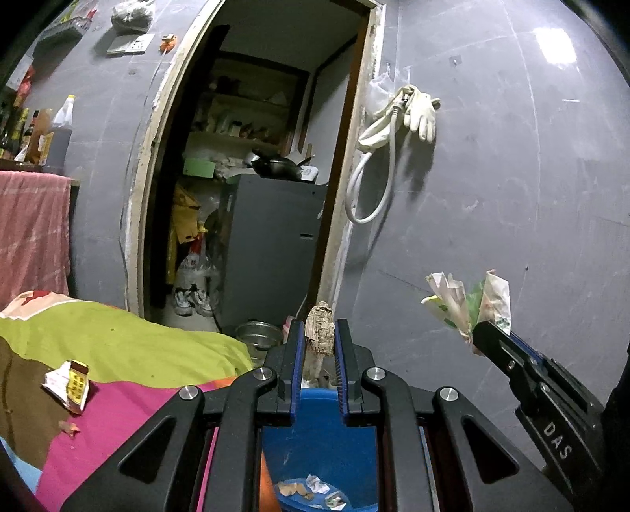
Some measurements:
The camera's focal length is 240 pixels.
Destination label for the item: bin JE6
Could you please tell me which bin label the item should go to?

JE6

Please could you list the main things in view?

Gripper, blue bin, colourful bedspread, wrappers, doorway, grey cabinet, black pan, white gloves, hose, bottles, pink cloth

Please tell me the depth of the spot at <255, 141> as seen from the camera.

about 1794mm

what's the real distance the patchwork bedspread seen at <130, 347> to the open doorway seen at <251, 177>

about 945mm

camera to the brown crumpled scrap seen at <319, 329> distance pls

about 118mm

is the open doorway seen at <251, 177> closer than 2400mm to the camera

yes

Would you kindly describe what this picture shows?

A gripper holds a beige scrap above a blue bin containing litter, beside a colourful bedspread and an open doorway in a grey-walled room.

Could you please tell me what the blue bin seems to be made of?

Plastic

